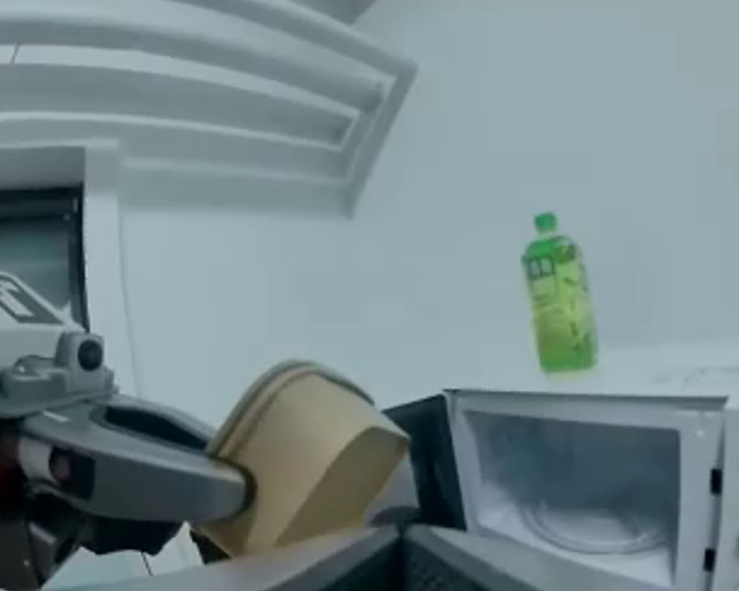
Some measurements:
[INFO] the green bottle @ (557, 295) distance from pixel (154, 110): 1456 mm.
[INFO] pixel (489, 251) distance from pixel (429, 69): 724 mm.
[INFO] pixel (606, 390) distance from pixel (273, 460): 303 mm.
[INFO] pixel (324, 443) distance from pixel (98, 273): 1139 mm.
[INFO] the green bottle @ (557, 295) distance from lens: 411 mm.
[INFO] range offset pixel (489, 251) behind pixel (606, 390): 793 mm.
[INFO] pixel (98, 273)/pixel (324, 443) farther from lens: Pixel (98, 273).
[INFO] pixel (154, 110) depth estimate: 1204 mm.
